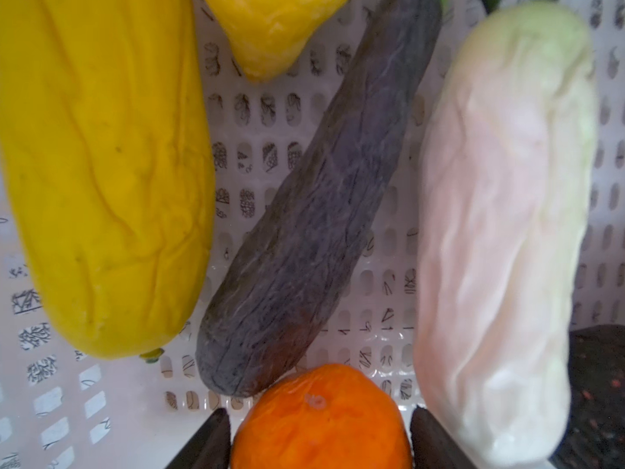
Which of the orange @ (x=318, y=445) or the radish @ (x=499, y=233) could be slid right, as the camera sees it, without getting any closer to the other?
The radish.
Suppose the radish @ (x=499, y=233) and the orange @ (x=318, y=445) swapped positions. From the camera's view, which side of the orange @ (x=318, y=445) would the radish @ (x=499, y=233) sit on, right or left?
Left.
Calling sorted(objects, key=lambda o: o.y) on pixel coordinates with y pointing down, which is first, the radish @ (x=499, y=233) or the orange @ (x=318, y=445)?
The radish.
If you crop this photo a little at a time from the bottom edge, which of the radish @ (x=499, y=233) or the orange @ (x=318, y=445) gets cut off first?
The orange.
